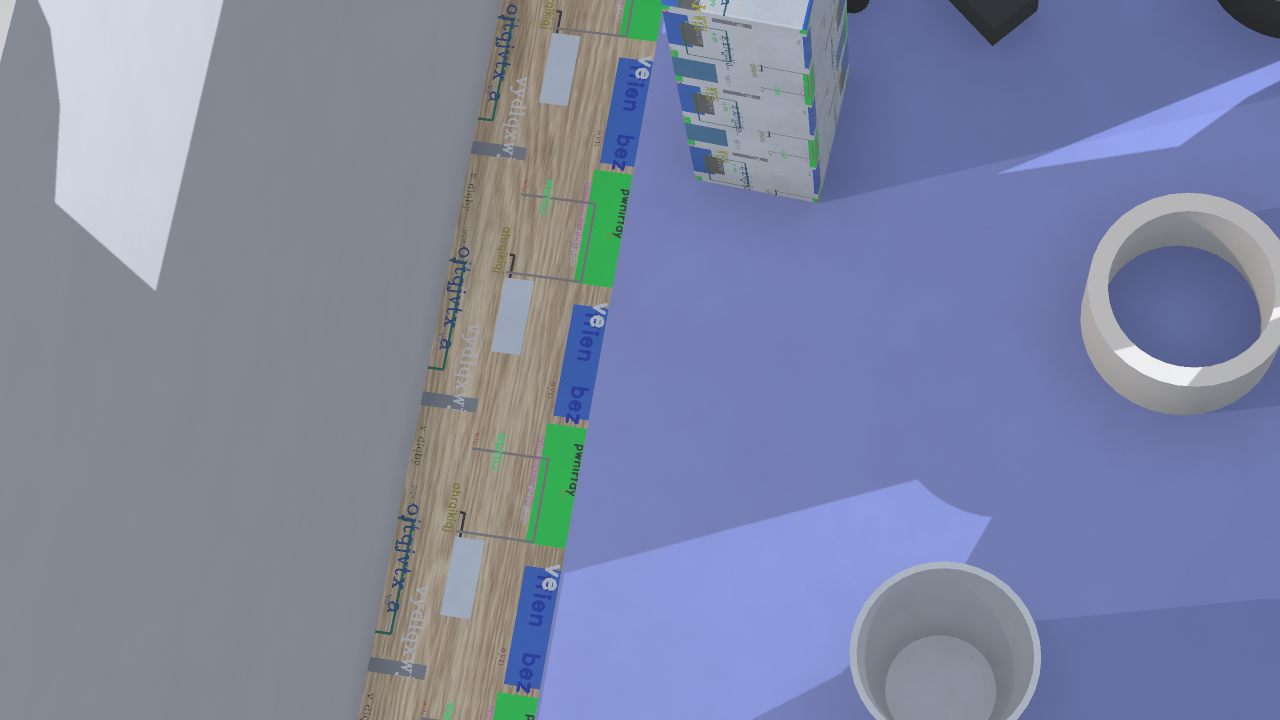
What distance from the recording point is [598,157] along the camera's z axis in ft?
7.14

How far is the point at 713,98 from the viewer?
3.766 feet

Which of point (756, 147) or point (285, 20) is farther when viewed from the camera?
point (285, 20)

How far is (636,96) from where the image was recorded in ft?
7.18

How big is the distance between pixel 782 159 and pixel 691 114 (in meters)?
0.06

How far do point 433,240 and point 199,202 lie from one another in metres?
0.62

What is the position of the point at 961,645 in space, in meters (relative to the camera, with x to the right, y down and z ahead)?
(0.149, 0.132, 1.173)

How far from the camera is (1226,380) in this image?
1.15 m

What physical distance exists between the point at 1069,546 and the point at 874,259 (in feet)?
0.56

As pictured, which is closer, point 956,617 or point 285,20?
point 956,617

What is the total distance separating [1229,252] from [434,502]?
1.01 meters

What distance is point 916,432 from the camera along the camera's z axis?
1.21 m

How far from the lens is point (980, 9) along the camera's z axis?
1.25 m

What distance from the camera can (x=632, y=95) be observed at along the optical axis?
218.9 centimetres

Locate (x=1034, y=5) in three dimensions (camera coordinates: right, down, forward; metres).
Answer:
(0.196, -0.176, 1.256)

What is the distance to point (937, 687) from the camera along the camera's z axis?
1168 millimetres

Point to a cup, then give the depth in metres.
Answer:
[945,647], 1.173 metres

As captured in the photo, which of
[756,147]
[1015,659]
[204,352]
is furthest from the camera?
[204,352]
